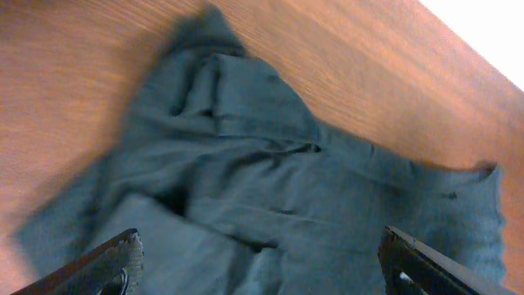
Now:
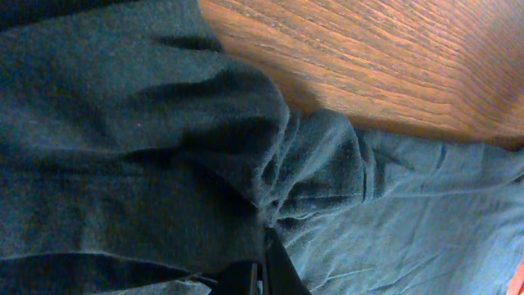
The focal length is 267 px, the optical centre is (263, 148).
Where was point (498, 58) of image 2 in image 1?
[403, 111]
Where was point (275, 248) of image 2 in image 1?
on the gripper
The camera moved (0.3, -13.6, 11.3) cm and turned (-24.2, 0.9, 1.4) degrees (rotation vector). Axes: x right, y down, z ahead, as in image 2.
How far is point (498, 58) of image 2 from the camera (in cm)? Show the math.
In image 1: (403, 111)
Lens distortion: small
With the camera's turn undone = (403, 111) rotated by (24.2, -0.9, -1.4) degrees = (418, -23)
Parallax in y = -23 - 58 = -81 px
Pixels from centre = -23 - 148 = -171 px
Depth = (focal length * move down - pixels from centre * move ahead) / parallax = (267 * (-13.6) - (-171) * 11.3) / (-81) = (-3631.2 - (-1932.3)) / (-81) = -1698.9 / (-81) = 21.0 cm
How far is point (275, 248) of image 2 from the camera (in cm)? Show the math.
In image 1: it moves with the camera, so can't triangulate
Depth by eye ~ 7.6 cm
